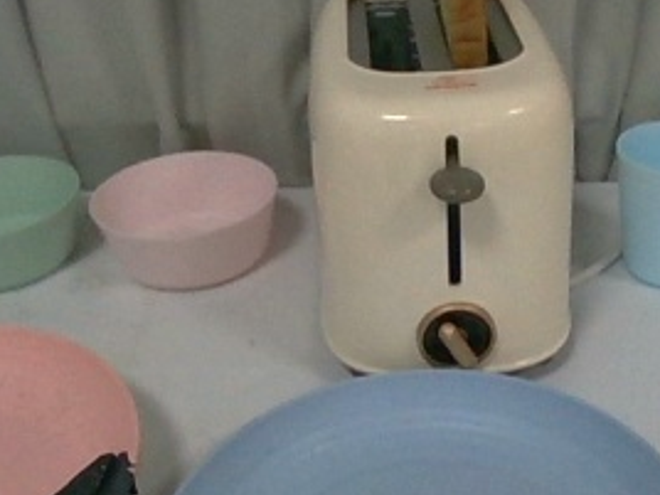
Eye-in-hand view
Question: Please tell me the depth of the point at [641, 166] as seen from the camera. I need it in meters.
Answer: 0.558 metres

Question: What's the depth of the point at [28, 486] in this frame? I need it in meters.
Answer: 0.480 metres

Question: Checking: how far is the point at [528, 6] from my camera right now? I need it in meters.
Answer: 0.613 metres

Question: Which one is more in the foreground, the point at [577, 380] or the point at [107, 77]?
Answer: the point at [577, 380]

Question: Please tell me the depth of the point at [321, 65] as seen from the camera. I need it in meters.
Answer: 0.500 metres

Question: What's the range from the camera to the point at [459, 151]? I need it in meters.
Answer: 0.445 metres

